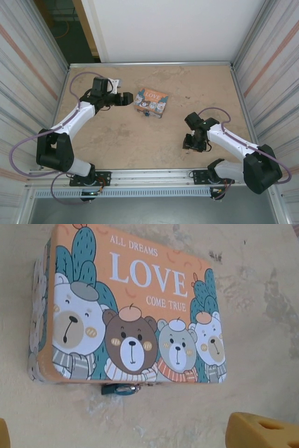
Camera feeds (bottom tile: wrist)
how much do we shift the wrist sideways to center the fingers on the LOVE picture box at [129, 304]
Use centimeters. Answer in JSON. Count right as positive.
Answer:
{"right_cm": 0.9}
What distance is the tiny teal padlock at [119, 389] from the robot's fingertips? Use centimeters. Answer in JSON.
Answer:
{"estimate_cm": 15.8}
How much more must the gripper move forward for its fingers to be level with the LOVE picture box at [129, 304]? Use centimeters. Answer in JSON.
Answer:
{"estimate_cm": 14.3}
